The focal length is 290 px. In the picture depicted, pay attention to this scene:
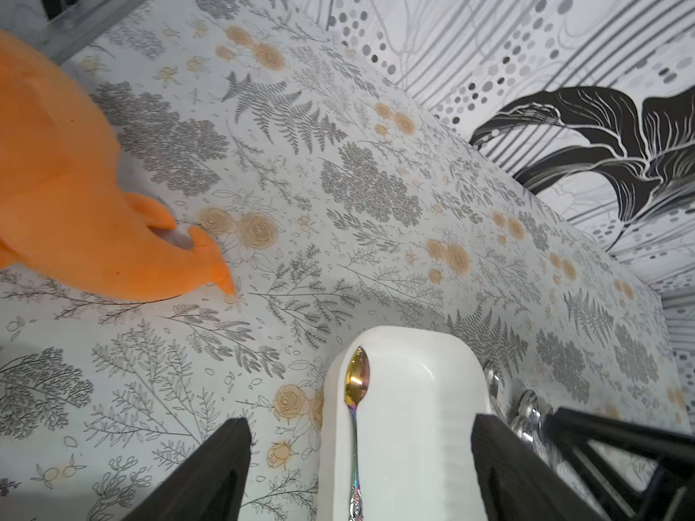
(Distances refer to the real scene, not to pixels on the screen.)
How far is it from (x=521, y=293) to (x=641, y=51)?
34.1 cm

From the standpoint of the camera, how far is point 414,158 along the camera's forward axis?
17.89 inches

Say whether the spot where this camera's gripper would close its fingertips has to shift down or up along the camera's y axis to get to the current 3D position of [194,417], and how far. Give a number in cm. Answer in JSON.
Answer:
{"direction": "down", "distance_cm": 6.8}

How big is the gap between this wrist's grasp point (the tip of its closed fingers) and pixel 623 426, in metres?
0.207

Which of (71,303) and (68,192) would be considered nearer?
(68,192)

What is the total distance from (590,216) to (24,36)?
89.4 centimetres

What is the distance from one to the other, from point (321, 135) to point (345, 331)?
0.783 ft

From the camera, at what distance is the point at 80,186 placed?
0.655ft

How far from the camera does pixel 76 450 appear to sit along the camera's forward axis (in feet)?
0.684

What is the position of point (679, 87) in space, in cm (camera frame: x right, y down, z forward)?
(46.3, -22.6, 39.4)

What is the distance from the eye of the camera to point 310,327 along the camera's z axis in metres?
0.303

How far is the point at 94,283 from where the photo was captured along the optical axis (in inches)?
8.15

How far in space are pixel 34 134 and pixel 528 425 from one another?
1.755ft

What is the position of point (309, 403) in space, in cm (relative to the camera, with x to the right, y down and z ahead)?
(-3.5, 12.7, 28.0)

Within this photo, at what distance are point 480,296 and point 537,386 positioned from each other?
0.148 m

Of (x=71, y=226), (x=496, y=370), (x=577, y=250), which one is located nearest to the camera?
(x=71, y=226)

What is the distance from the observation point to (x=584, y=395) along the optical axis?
45.5 cm

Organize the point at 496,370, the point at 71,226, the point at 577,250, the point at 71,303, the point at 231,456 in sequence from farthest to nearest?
the point at 577,250 → the point at 496,370 → the point at 71,303 → the point at 71,226 → the point at 231,456

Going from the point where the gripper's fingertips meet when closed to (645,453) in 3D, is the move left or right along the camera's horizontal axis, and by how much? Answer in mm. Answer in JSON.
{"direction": "right", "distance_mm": 176}

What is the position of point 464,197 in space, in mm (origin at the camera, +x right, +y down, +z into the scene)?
(193, -97, 477)

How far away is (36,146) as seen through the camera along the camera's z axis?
7.24 inches

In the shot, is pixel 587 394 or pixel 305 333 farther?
pixel 587 394

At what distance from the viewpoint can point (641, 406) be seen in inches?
20.21

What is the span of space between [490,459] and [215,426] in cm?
23.3

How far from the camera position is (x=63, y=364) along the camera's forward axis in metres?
0.219

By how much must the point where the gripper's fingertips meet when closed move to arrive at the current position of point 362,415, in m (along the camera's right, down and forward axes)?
(0.012, 0.094, 0.198)

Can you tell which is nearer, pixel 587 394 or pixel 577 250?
pixel 587 394
